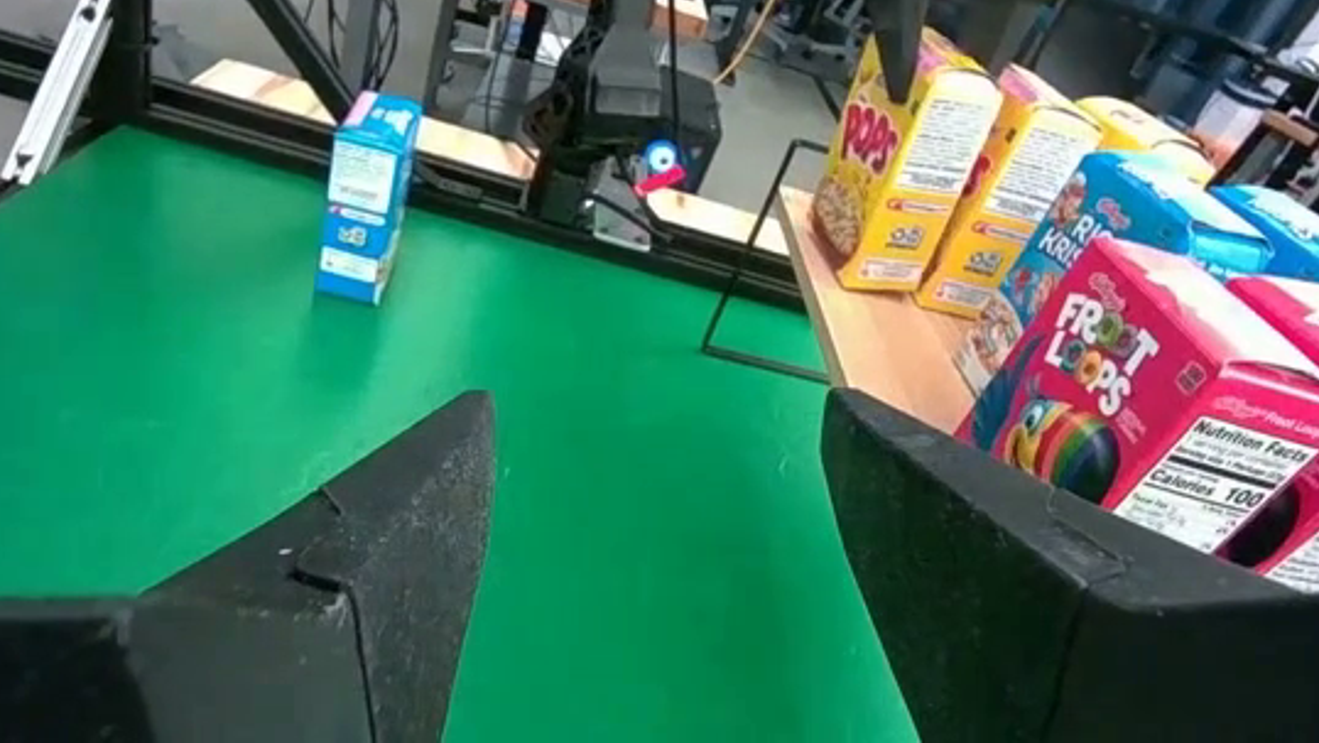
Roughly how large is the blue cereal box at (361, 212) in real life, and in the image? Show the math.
Physical size ≈ 13.2 cm
Endpoints: (347, 294), (383, 96)
Size in the image = sqrt((383 - 347)^2 + (294 - 96)^2) = 201 px
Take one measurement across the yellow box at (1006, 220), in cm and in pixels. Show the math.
Physical size ≈ 12.7 cm
Endpoints: (969, 316), (1055, 95)
Size in the image = sqrt((1055 - 969)^2 + (316 - 95)^2) = 237 px
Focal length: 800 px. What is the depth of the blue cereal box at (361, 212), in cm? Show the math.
Depth = focal length * physical size / size in the image = 800 * 13.2 / 201 = 52.5 cm
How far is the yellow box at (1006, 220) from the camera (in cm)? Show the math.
Depth = focal length * physical size / size in the image = 800 * 12.7 / 237 = 42.9 cm
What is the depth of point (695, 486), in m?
0.49
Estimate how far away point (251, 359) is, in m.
0.47
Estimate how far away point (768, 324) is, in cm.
67.9
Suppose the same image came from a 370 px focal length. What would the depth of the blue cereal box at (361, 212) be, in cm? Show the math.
Depth = focal length * physical size / size in the image = 370 * 13.2 / 201 = 24.3 cm
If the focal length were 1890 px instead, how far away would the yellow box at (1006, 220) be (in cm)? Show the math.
Depth = focal length * physical size / size in the image = 1890 * 12.7 / 237 = 101.3 cm
